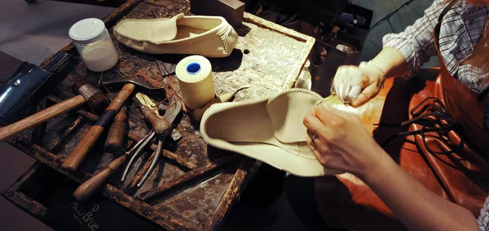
How far does the camera sit from the pliers near (156, 130)? I need it in cm.
62.9 cm
Give me the depth of the glass jar near (94, 44). I need it in cm.
70.1 cm
Can you tell how far the cream leather shoe upper near (267, 131) is from the camera? I need it in cm.
68.0 cm
Tell me the distance between the camera and the white spool of thread near (196, 81). I need it in cm.
63.5 cm
The hammer near (107, 117) is how far from the camera? I need it in cm.
65.4 cm
The point at (11, 104) is how far from the camera? I need it in cm.
64.3 cm
